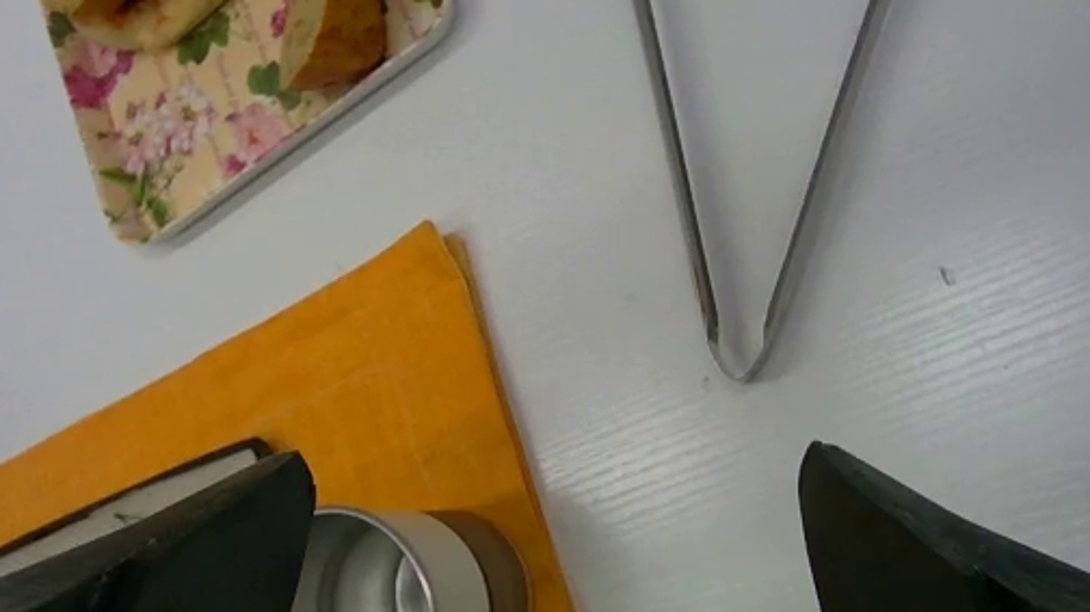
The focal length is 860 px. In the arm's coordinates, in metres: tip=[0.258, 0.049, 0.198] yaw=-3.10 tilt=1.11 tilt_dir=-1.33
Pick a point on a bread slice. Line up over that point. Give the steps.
Bread slice: pixel (336, 29)
Going straight down, the gripper lands at: (756, 499)
Gap right in the picture ≈ -0.150 m
Gap up in the picture ≈ 0.193 m
Picture right, in the arm's axes = (cos(yaw), sin(yaw)) = (cos(-3.10), sin(-3.10)) = (-0.999, -0.042)
Picture up, in the arm's axes = (-sin(yaw), cos(yaw)) = (0.042, -0.999)
Move = gap right × picture right + gap up × picture up = -0.150 × (-0.999, -0.042) + 0.193 × (0.042, -0.999) = (0.158, -0.187) m
New position = tip + move = (0.258, 0.049) + (0.158, -0.187) = (0.416, -0.138) m
Length of the move = √(0.158² + (-0.187)²) = 0.245 m
Lined up before moving (within 0.02 m)? 0.245 ≥ 0.02, so no
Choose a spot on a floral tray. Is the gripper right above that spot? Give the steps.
Floral tray: pixel (182, 122)
Going straight down, the gripper lands at: (756, 499)
Gap right in the picture ≈ -0.271 m
Gap up in the picture ≈ 0.192 m
Picture right, in the arm's axes = (cos(yaw), sin(yaw)) = (cos(-3.10), sin(-3.10)) = (-0.999, -0.042)
Picture up, in the arm's axes = (-sin(yaw), cos(yaw)) = (0.042, -0.999)
Move = gap right × picture right + gap up × picture up = -0.271 × (-0.999, -0.042) + 0.192 × (0.042, -0.999) = (0.279, -0.180) m
New position = tip + move = (0.258, 0.049) + (0.279, -0.180) = (0.537, -0.131) m
Length of the move = √(0.279² + (-0.180)²) = 0.332 m
Lined up (within 0.02 m)? 0.332 ≥ 0.02, so no
